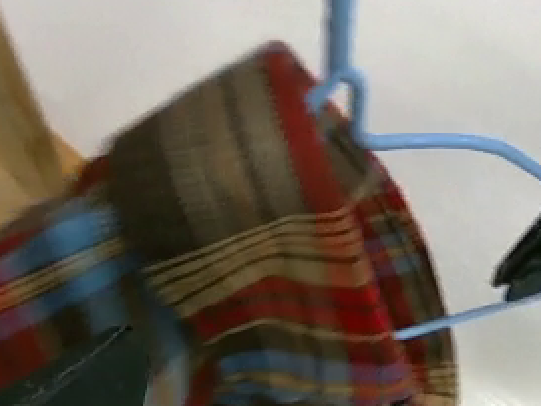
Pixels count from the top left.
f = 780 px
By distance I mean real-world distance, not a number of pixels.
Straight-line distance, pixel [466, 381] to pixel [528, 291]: 27.3 centimetres.
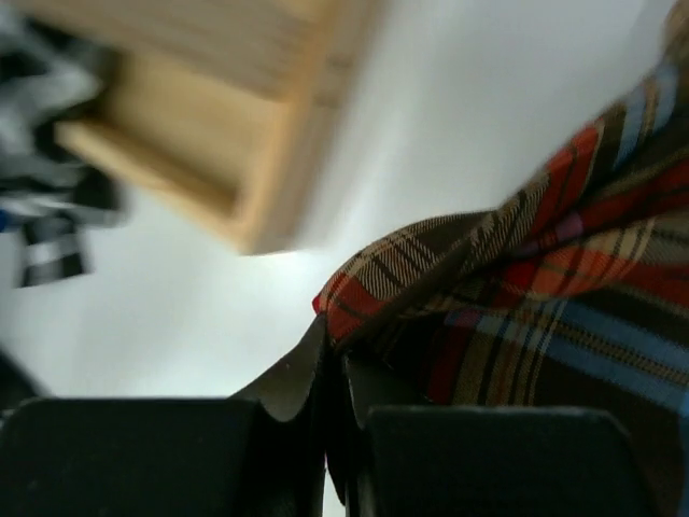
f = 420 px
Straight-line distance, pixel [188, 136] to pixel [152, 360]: 21.0 centimetres.
